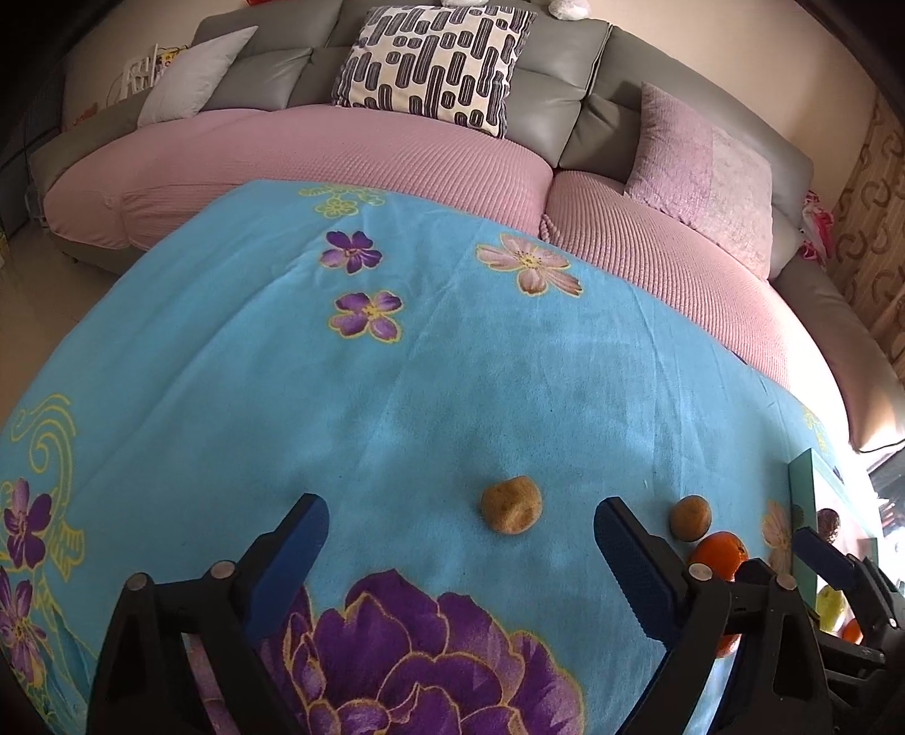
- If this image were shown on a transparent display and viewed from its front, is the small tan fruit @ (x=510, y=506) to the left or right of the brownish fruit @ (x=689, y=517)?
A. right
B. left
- B
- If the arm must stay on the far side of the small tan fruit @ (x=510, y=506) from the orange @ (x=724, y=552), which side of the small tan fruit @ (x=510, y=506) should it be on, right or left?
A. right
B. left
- B
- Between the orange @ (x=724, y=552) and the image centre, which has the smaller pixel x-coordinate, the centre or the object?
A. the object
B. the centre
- B
